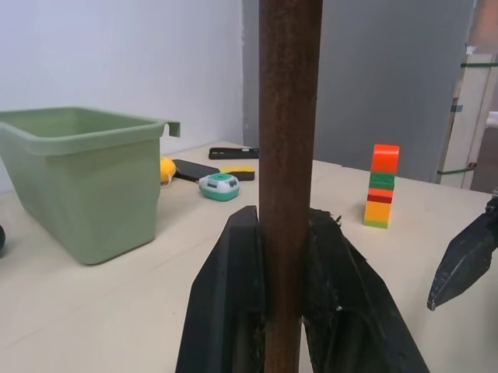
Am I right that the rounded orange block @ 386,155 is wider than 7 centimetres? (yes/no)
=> No
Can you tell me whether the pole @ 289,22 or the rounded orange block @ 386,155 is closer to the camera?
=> pole
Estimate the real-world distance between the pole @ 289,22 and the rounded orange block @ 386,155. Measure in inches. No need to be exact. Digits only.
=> 15
